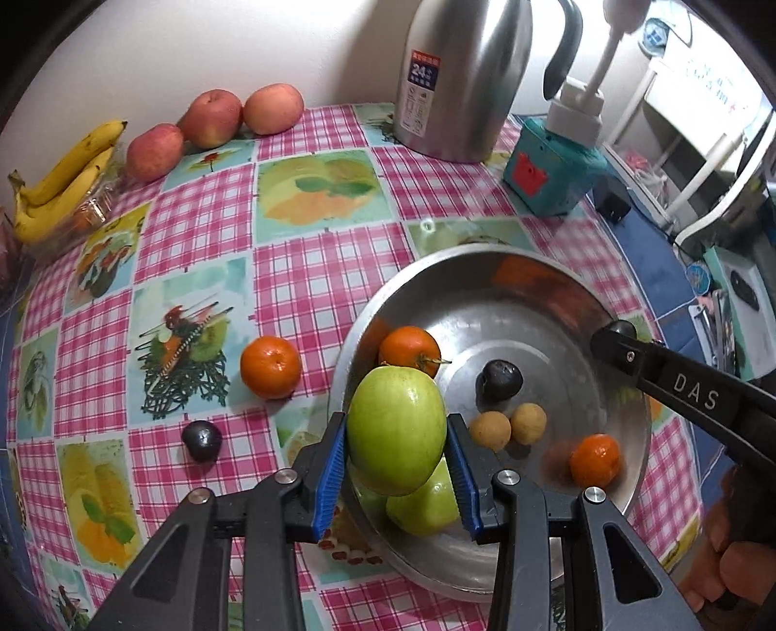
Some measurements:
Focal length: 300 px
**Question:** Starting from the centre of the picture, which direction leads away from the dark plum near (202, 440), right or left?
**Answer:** right

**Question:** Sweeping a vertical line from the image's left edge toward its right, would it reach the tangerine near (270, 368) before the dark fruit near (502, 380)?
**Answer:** yes

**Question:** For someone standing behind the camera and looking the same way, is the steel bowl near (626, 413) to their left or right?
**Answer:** right

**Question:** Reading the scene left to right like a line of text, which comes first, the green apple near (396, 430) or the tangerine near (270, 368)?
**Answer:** the tangerine

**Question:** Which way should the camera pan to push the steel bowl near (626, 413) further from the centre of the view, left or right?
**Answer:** left

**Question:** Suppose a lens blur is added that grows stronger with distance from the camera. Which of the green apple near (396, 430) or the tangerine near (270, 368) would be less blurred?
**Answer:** the green apple

